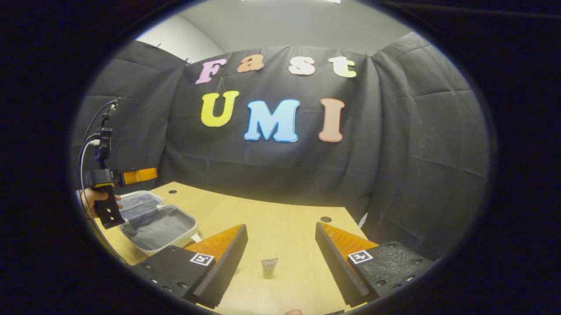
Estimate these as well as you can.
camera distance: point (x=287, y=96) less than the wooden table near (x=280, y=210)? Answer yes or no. No.
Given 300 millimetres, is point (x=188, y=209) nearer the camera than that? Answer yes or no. No.
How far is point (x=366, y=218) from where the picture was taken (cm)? 70.2 centimetres.
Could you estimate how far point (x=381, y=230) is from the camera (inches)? 21.2 inches.
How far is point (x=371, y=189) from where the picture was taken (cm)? 72.8 centimetres.
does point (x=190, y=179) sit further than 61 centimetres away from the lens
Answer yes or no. Yes.
